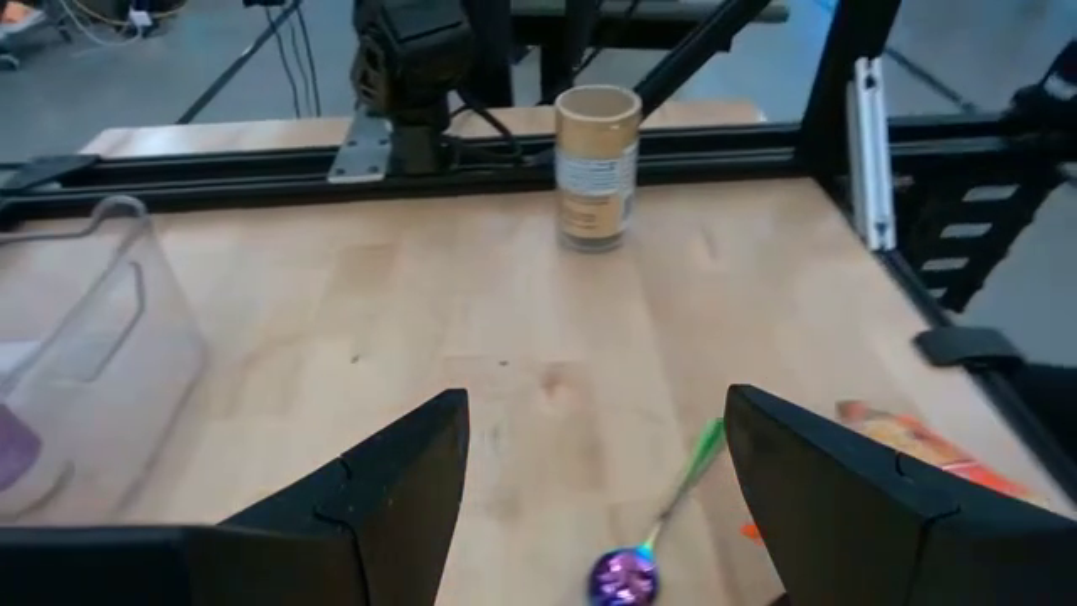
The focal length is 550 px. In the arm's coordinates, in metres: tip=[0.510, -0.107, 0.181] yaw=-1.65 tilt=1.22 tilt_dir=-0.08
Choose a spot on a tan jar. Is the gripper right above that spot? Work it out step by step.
Tan jar: pixel (599, 169)
Where the gripper would land: below the picture
Offset right in the picture: about 0.028 m
Offset up in the picture: about 0.279 m
Picture right, in the arm's axes = (cos(yaw), sin(yaw)) = (cos(-1.65), sin(-1.65)) = (-0.079, -0.997)
Picture up, in the arm's axes = (-sin(yaw), cos(yaw)) = (0.997, -0.079)
Move = offset right * picture right + offset up * picture up = 0.028 * (-0.079, -0.997) + 0.279 * (0.997, -0.079) = (0.276, -0.050) m
Goal = tip + move = (0.510, -0.107) + (0.276, -0.050) = (0.786, -0.157) m
Distance to move = sqrt(0.276^2 + (-0.050)^2) = 0.280 m
Lined up (within 0.02 m)? 0.280 >= 0.02, so no
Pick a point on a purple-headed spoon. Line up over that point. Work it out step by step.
Purple-headed spoon: pixel (645, 551)
Where the gripper would land: below the picture
Offset right in the picture: about 0.037 m
Offset up in the picture: about 0.052 m
Picture right, in the arm's axes = (cos(yaw), sin(yaw)) = (cos(-1.65), sin(-1.65)) = (-0.079, -0.997)
Picture up, in the arm's axes = (-sin(yaw), cos(yaw)) = (0.997, -0.079)
Move = offset right * picture right + offset up * picture up = 0.037 * (-0.079, -0.997) + 0.052 * (0.997, -0.079) = (0.049, -0.041) m
Goal = tip + move = (0.510, -0.107) + (0.049, -0.041) = (0.559, -0.148) m
Distance to move = sqrt(0.049^2 + (-0.041)^2) = 0.064 m
Already lined up (within 0.02 m)? 0.064 >= 0.02, so no
